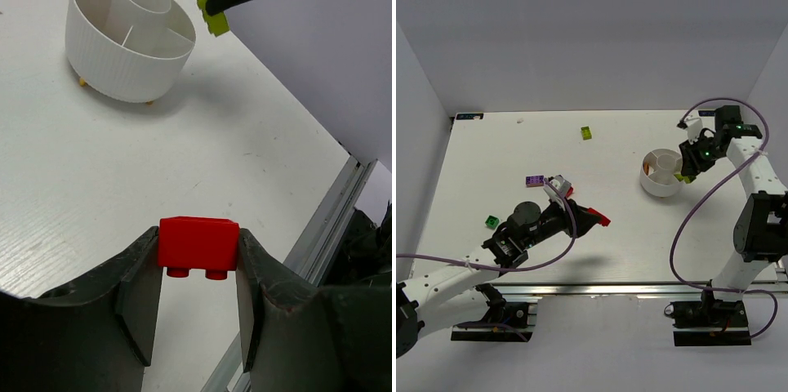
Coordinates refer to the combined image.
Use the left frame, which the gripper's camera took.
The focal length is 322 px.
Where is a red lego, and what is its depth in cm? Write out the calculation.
Location: (198, 242)
Endpoints: (196, 268), (199, 217)
Span in the image = √((199 - 196)² + (268 - 217)²) = 51 px
Actual span ≈ 2.0 cm
Distance = focal length × actual span / span in the image = 322 × 2.0 / 51 = 12.6 cm
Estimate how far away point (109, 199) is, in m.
0.354
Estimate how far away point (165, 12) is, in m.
0.359
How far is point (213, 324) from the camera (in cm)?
34.6
